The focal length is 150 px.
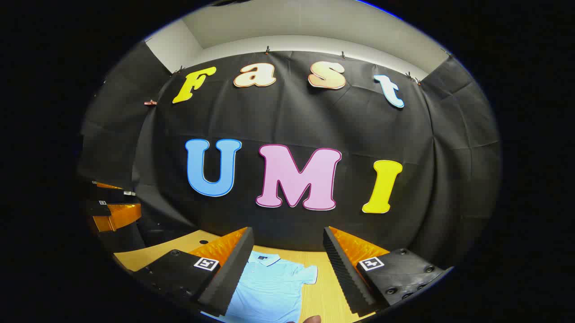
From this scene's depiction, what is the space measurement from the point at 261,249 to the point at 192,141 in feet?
2.378

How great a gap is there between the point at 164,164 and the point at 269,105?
2.245 feet

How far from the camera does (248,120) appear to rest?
23.54 inches

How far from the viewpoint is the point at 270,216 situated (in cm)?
61.2

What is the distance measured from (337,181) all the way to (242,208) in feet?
1.462

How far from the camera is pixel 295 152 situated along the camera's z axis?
0.589 meters

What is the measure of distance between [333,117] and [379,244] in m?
0.812

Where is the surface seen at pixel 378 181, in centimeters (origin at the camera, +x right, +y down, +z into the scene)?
(41.0, 8.6, 56.1)

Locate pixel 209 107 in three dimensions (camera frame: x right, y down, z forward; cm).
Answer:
(-39.9, -33.5, 59.9)

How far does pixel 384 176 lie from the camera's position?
0.557 meters

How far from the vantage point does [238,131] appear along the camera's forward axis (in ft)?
1.962

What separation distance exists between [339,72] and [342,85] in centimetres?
11.9

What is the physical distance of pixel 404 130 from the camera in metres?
0.575

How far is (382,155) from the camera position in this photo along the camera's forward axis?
564 mm

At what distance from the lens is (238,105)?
60.0cm

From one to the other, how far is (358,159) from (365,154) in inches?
1.77

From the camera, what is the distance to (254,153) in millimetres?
596

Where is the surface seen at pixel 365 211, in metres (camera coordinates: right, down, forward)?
(0.362, 0.242, 0.572)
